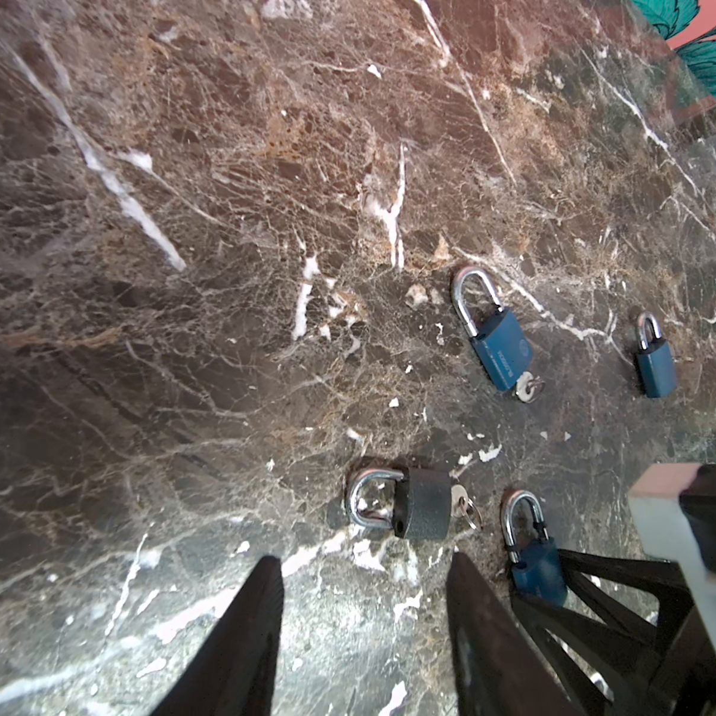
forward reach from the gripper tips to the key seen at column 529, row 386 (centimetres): 16.4
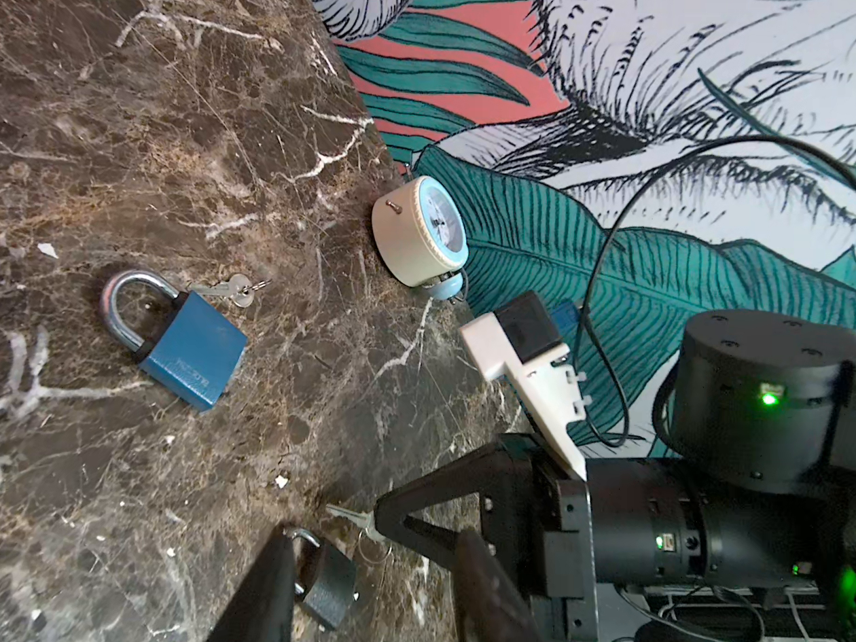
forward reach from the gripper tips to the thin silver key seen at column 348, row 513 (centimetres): 13.4
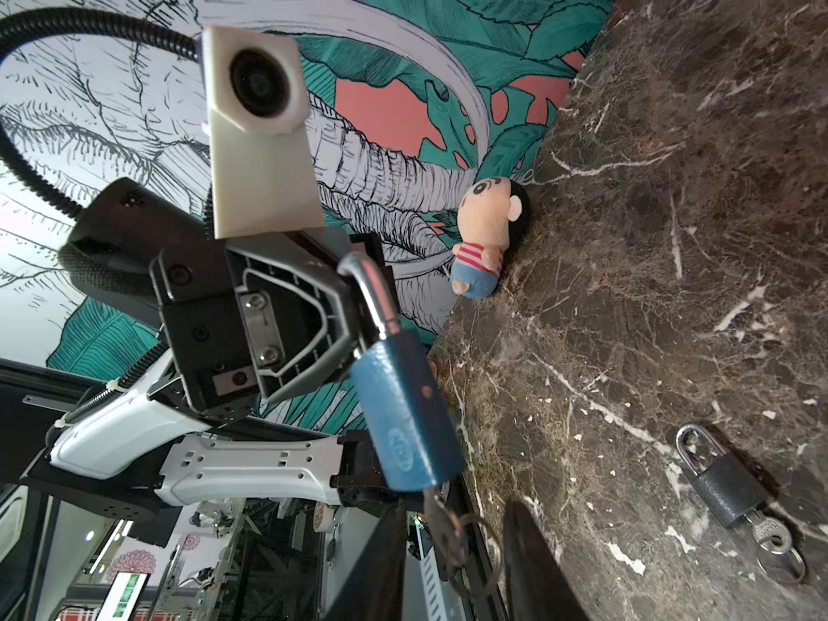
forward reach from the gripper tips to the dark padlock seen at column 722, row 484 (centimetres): 8.4
